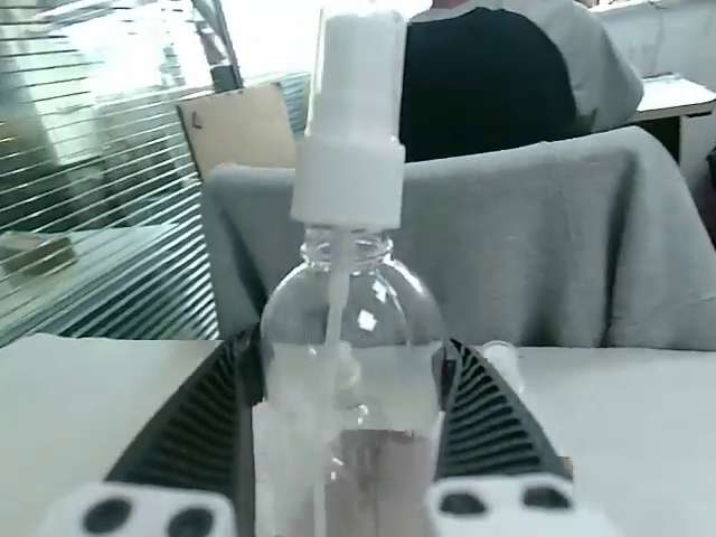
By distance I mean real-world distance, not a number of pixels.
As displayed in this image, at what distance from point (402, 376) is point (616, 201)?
405 millimetres

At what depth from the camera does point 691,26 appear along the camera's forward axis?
1.63 metres

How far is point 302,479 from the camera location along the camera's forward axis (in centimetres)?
12.6

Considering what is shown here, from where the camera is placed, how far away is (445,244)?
0.47 m

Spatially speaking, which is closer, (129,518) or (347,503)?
(129,518)

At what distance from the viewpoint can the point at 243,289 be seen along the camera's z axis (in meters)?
0.58

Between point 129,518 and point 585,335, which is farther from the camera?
point 585,335

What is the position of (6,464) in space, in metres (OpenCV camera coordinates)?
(-0.342, 0.185, 0.473)

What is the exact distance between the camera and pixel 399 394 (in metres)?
0.12

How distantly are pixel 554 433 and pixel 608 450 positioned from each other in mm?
39

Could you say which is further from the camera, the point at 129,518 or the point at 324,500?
the point at 324,500

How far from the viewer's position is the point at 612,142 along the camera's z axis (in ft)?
1.42

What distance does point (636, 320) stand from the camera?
18.57 inches

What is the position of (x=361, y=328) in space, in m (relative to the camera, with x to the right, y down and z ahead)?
(-0.001, 0.013, 0.113)

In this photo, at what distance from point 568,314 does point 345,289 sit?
0.43 meters

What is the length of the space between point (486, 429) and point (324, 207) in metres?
0.05

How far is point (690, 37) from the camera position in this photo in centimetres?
163.9
